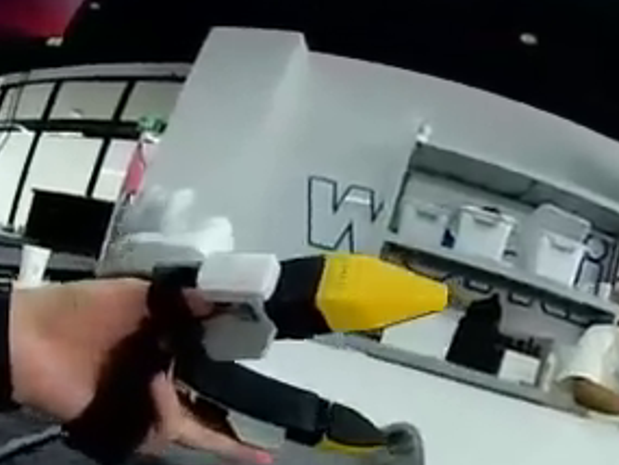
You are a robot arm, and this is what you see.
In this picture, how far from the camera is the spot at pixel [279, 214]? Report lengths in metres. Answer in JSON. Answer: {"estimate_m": 3.085}
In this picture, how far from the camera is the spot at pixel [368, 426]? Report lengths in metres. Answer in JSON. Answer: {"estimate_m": 0.258}
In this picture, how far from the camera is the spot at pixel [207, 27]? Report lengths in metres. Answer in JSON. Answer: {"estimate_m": 3.316}
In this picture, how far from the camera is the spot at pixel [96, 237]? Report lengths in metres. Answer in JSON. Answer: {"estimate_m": 3.351}
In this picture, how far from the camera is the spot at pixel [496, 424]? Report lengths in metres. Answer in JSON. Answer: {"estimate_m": 0.634}
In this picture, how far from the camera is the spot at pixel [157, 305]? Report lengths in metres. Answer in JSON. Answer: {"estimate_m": 0.208}
